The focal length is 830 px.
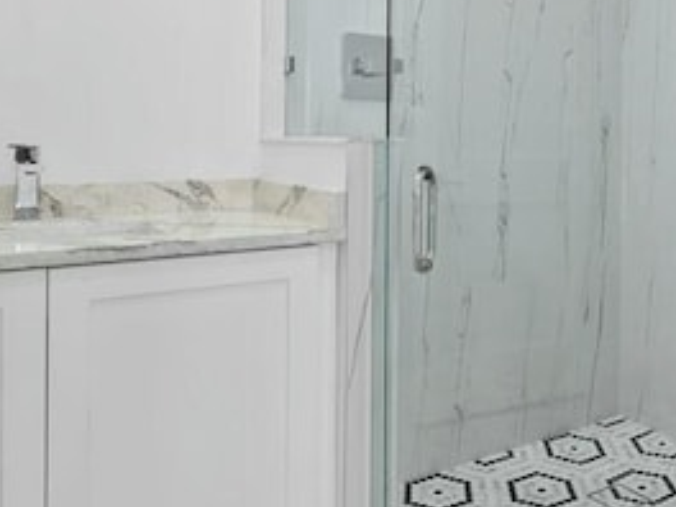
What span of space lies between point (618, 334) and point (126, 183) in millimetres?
1323

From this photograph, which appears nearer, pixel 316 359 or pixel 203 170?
pixel 316 359

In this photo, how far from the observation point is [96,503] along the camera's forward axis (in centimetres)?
169

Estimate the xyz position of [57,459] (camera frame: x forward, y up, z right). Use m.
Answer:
(1.64, -0.35, -0.48)

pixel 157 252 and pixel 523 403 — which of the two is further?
pixel 523 403

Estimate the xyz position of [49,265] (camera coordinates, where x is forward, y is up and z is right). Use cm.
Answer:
(158, -1, -49)

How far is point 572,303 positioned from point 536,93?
593mm

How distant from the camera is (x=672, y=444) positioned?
1.94 m

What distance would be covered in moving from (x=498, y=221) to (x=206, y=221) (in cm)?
69

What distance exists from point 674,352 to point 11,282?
1.42m

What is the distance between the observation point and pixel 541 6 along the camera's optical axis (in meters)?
1.97

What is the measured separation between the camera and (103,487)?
169cm

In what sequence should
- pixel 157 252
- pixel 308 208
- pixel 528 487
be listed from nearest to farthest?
pixel 157 252
pixel 308 208
pixel 528 487

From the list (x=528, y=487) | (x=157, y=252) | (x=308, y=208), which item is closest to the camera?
(x=157, y=252)

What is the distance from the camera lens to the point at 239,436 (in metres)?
1.81

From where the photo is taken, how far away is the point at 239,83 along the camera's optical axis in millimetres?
2240

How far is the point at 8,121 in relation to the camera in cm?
200

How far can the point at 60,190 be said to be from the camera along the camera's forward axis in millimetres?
2068

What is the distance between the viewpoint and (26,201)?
199 centimetres

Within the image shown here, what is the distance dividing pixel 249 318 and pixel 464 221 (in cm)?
54

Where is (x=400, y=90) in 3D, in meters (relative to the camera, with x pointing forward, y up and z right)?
(1.84, 0.37, 0.14)

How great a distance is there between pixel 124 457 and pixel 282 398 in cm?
32

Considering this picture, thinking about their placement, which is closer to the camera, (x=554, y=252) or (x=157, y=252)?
(x=157, y=252)
